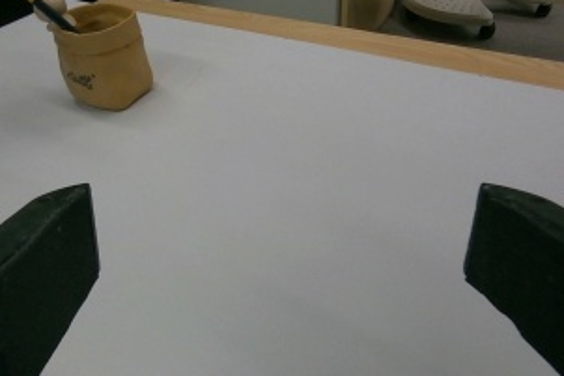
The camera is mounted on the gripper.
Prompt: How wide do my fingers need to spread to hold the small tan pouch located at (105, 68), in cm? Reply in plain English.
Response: The real-world width of the small tan pouch located at (105, 68) is close to 7.6 cm.

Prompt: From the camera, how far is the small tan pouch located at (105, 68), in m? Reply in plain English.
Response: The z-distance from the camera to the small tan pouch located at (105, 68) is 0.351 m.

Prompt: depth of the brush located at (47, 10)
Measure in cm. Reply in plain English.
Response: The range from the camera to the brush located at (47, 10) is 33.6 cm.

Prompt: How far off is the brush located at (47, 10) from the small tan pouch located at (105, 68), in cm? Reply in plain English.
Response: A string stretched from the small tan pouch located at (105, 68) to the brush located at (47, 10) would measure 6.4 cm.

